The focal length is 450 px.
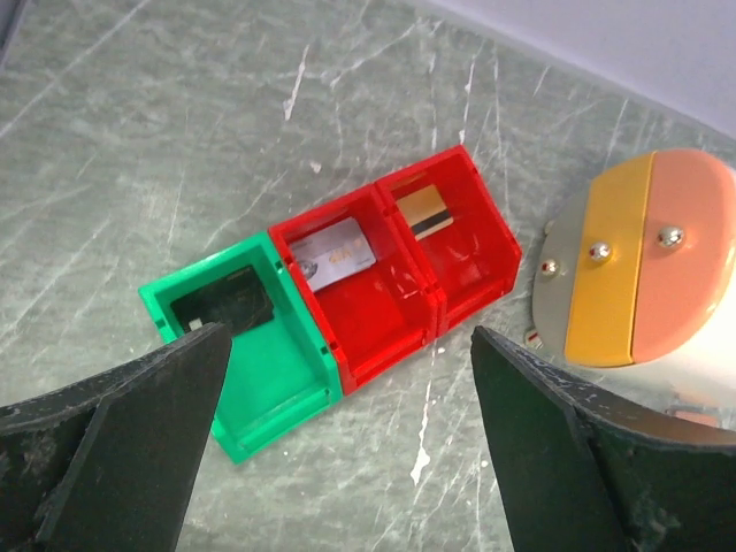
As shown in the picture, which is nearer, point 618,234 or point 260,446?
point 260,446

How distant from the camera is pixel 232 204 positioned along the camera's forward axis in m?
0.49

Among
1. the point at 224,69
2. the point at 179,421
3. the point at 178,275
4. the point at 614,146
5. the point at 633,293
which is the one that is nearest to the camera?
the point at 179,421

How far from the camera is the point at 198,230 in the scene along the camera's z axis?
1.552 ft

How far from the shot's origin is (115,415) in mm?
82

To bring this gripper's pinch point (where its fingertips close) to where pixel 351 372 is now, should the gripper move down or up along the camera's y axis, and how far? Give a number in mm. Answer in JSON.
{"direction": "down", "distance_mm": 74}

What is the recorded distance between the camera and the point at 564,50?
65.8 cm

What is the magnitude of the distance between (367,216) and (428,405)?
22.6cm

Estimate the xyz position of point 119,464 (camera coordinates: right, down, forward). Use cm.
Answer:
(-4.6, 3.5, 8.3)

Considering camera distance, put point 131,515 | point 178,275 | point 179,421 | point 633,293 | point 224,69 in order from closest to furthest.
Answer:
1. point 131,515
2. point 179,421
3. point 178,275
4. point 633,293
5. point 224,69

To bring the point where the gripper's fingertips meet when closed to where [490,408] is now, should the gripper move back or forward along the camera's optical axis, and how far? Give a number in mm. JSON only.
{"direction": "back", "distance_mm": 23}

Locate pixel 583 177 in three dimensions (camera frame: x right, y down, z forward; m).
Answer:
(0.315, -0.147, 0.649)

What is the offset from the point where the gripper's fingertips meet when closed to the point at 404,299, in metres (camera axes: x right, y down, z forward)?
(0.040, 0.004, 0.348)

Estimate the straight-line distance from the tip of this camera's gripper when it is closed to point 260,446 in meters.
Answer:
0.33

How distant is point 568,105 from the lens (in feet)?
2.18

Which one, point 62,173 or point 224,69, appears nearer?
point 62,173

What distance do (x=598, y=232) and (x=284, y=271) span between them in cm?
33.4

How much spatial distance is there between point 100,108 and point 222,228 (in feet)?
0.57

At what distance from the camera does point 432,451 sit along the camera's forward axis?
1.676ft

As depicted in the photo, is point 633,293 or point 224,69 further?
point 224,69

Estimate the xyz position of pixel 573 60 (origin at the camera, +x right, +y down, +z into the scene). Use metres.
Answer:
(0.311, -0.329, 0.671)

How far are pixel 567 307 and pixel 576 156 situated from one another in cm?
27.6

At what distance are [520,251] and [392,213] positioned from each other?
155mm

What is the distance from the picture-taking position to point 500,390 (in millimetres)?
117

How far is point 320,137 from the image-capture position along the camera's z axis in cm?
53.3

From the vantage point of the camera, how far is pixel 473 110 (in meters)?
0.61

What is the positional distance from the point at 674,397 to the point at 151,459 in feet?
2.41
